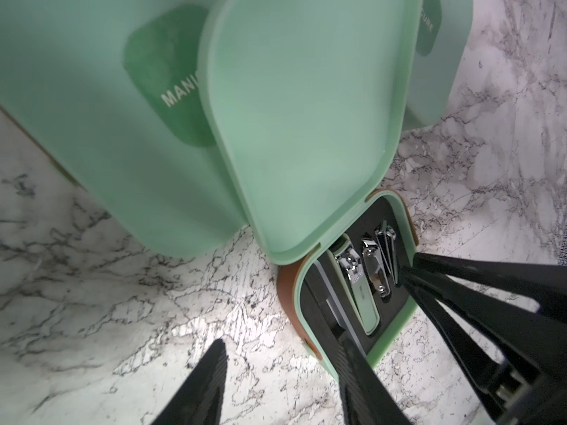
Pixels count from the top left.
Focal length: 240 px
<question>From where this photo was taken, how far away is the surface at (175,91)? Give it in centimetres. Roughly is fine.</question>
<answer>Estimated at 8 centimetres.</answer>
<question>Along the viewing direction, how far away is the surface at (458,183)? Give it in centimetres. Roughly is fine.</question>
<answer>Its depth is about 24 centimetres.</answer>
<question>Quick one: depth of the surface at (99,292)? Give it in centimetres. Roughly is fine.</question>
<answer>About 10 centimetres.</answer>
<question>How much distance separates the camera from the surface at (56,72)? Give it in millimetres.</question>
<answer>The camera is 66 millimetres from the surface at (56,72).</answer>
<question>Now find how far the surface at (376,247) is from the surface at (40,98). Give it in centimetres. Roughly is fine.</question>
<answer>My estimate is 18 centimetres.</answer>
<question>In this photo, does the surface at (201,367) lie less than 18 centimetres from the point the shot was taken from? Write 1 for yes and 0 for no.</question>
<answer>1</answer>
